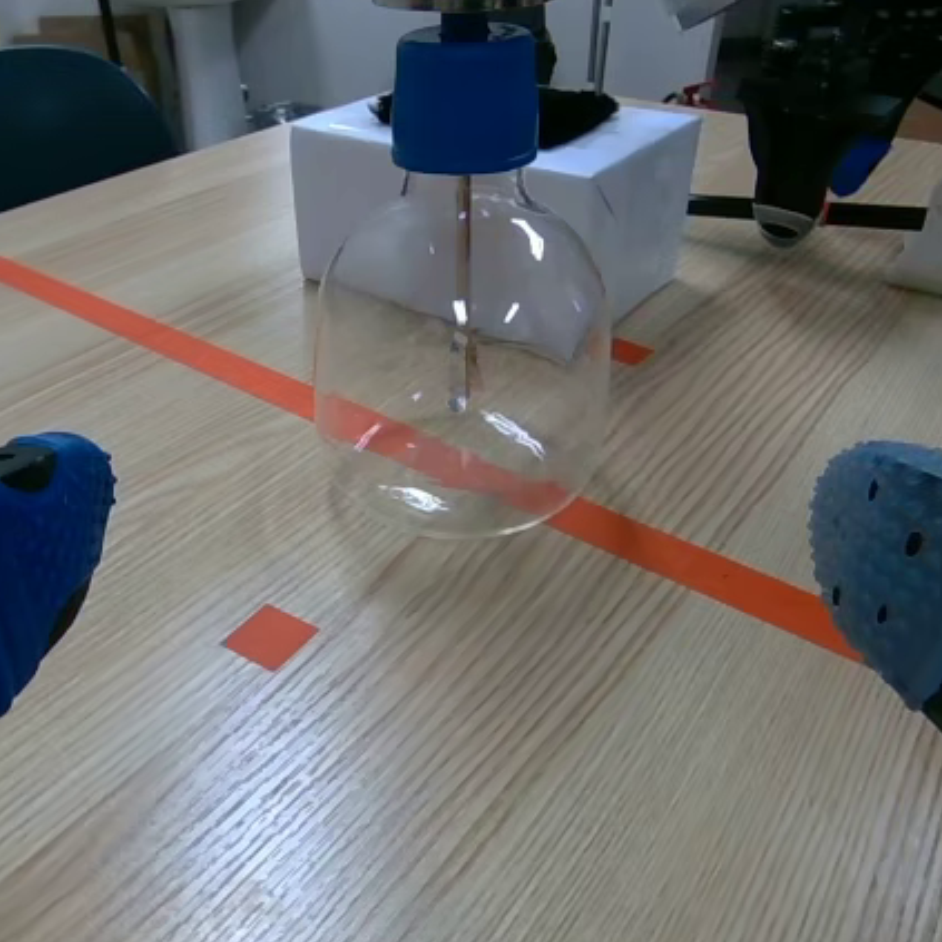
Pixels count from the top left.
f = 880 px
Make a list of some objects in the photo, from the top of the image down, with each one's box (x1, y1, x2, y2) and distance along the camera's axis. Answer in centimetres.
white plastic stand: [169, 2, 245, 149], 225.5 cm
cardboard box: [11, 13, 176, 122], 224.3 cm
white box: [292, 100, 701, 321], 35.2 cm
clear glass flask: [314, 169, 610, 537], 24.4 cm
orange square sticker: [223, 606, 318, 670], 24.7 cm

